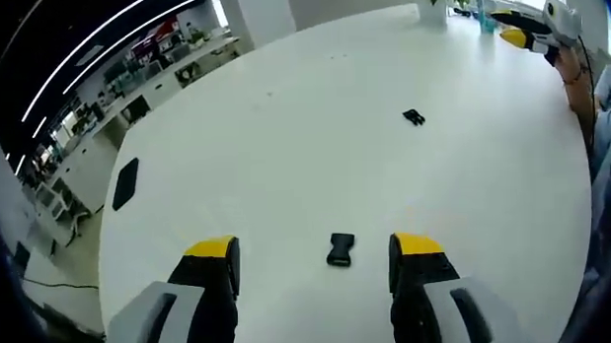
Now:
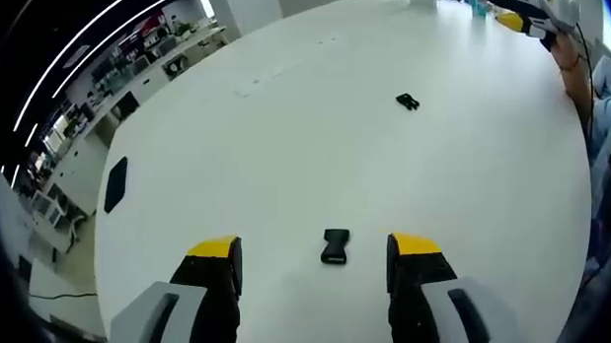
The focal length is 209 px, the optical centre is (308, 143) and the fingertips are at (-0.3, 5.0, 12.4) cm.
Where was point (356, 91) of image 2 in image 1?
[365, 106]
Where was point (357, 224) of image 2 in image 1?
[362, 229]
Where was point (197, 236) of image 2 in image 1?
[201, 235]
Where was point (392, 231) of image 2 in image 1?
[394, 232]
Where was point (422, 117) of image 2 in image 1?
[428, 132]
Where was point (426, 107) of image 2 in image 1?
[433, 123]
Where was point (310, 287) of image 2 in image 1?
[315, 288]
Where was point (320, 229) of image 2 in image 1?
[327, 234]
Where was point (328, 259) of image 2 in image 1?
[333, 261]
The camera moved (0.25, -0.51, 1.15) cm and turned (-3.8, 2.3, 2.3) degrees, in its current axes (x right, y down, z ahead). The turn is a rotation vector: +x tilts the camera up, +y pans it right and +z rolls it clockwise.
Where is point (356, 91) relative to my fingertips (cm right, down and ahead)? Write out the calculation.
Same point in image 1: (365, 106)
Lens distortion: small
Without the rotation = (365, 106) rotated by (3.8, -2.3, -2.3) degrees = (355, 90)
Disparity in x = 355 - 356 = -1 px, too small to triangulate
Depth by eye ≈ 29.0 cm
Right of the camera ≈ 7.0 cm
Down from the camera ≈ -7.5 cm
From the fingertips = (right, down, depth) - fingertips = (7.0, -7.5, 29.0) - (-0.3, 5.0, 12.4) = (7.3, -12.5, 16.6) cm
Would the fingertips close on that exact spot? no
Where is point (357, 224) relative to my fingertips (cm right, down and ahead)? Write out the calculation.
Same point in image 1: (362, 229)
Lens distortion: too large to triangulate
Depth by eye ≈ 15.9 cm
Right of the camera ≈ 4.1 cm
Down from the camera ≈ 6.7 cm
From the fingertips = (right, down, depth) - fingertips = (4.1, 6.7, 15.9) - (-0.3, 5.0, 12.4) = (4.4, 1.7, 3.5) cm
Would the fingertips close on that exact spot? no
